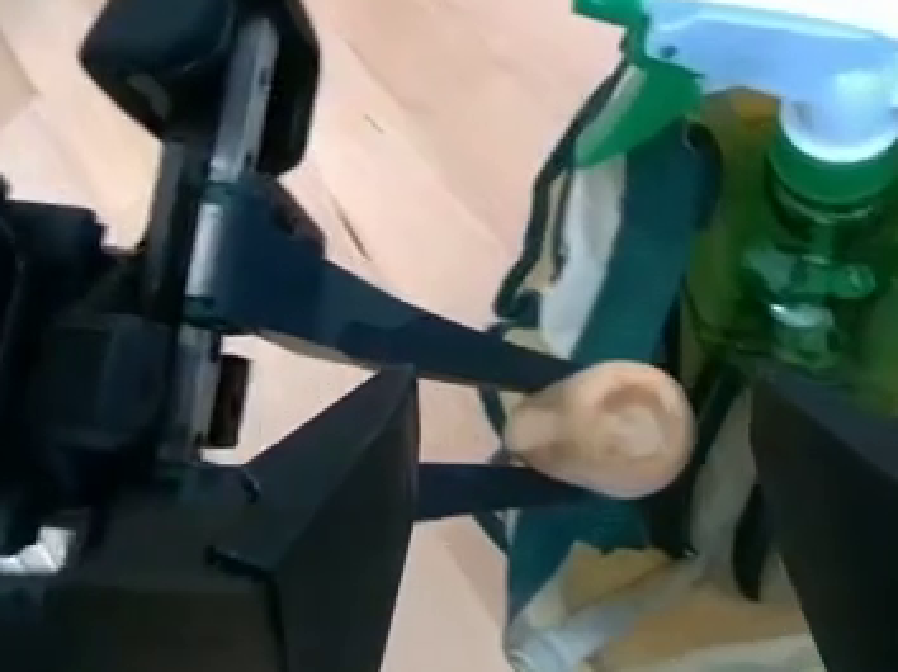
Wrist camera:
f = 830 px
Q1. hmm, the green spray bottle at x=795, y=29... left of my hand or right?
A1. The green spray bottle at x=795, y=29? right.

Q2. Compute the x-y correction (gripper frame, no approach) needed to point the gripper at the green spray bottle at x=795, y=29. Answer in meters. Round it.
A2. Go 0.04 m to the right and 0.04 m up.

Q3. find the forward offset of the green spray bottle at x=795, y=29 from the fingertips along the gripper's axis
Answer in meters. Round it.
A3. About 0.07 m, forward only.

